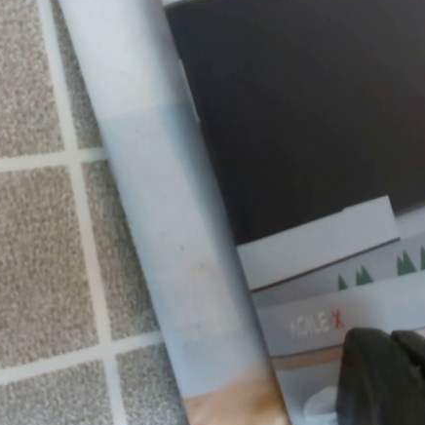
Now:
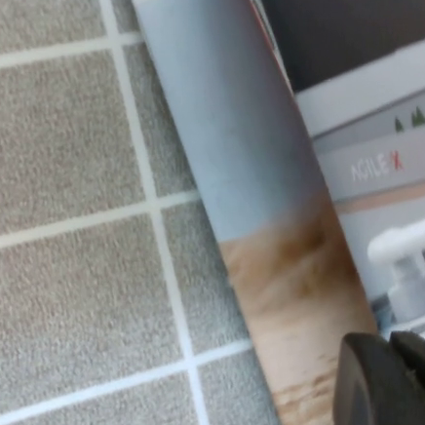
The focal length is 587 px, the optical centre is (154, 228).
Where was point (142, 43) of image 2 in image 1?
[105, 160]
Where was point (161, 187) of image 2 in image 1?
[118, 328]
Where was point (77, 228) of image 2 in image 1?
[11, 381]
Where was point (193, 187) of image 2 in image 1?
[156, 328]
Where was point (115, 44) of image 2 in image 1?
[73, 160]
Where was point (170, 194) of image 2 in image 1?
[128, 336]
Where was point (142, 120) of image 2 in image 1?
[100, 248]
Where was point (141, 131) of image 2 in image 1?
[98, 261]
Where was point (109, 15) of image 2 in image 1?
[67, 127]
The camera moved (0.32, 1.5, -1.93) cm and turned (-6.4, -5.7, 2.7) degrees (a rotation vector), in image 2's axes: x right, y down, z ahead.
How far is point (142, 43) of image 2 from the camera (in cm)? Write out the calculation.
In image 1: (105, 160)
Lens distortion: small
Corrected for the turn = (105, 160) rotated by (6.4, 5.7, -2.7) degrees = (158, 94)
Disparity in y = 94 − 43 = 51 px
Pixels from centre = 94 − 228 = -134 px
Depth = (focal length × move down − pixels from centre × move ahead) ÷ disparity = (587 × 1.5 − (-134) × (-1.93)) ÷ 51 = (880.5 − 258.62) ÷ 51 = 621.88 ÷ 51 = 12.2 cm
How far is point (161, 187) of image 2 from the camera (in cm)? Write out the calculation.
In image 1: (118, 328)
Lens distortion: small
Corrected for the turn = (118, 328) rotated by (6.4, 5.7, -2.7) degrees = (180, 262)
Disparity in y = 262 − 187 = 75 px
Pixels from centre = 262 − 228 = 34 px
Depth = (focal length × move down − pixels from centre × move ahead) ÷ disparity = (587 × 1.5 − 34 × (-1.93)) ÷ 75 = (880.5 − (-65.62)) ÷ 75 = 946.12 ÷ 75 = 12.6 cm
